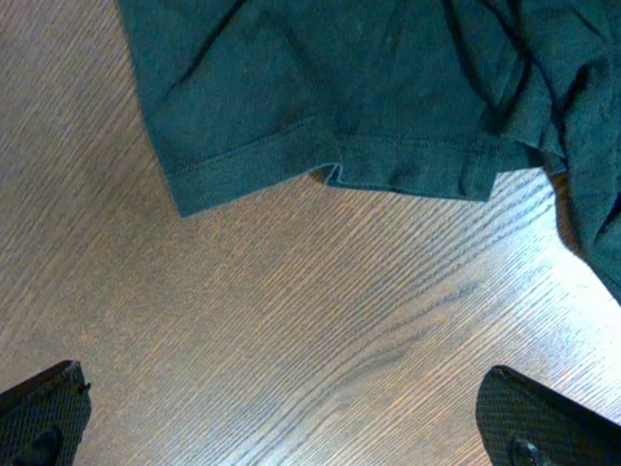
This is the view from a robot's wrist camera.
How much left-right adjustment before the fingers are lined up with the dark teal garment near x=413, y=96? 0.061 m right.
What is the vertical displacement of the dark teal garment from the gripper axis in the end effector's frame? The dark teal garment is 0.047 m up.
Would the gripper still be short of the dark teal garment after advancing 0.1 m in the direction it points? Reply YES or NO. YES.
